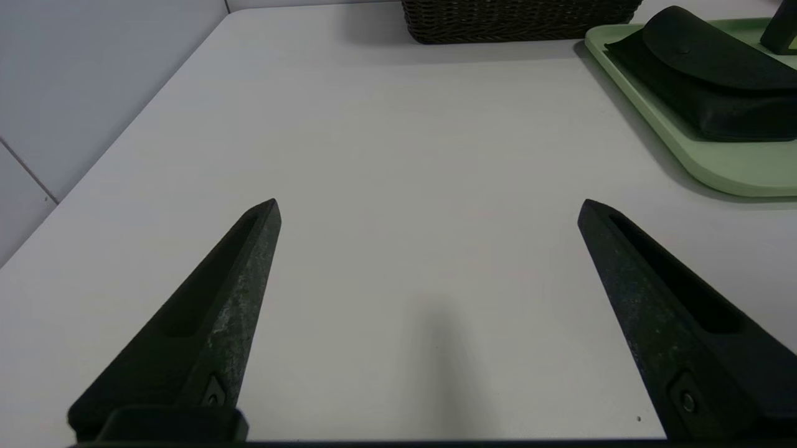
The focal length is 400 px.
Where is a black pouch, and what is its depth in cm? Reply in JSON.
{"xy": [726, 86], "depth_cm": 27.9}
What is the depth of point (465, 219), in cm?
24.8
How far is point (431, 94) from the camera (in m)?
0.359
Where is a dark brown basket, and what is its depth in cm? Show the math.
Position in the image: (444, 20)
Opposite edges: (406, 21), (627, 21)
Size in the image = 627 - 406 = 221 px
Physical size ≈ 23.0 cm
Depth = focal length * physical size / size in the image = 400 * 23.0 / 221 = 41.6 cm
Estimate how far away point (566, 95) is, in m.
0.347
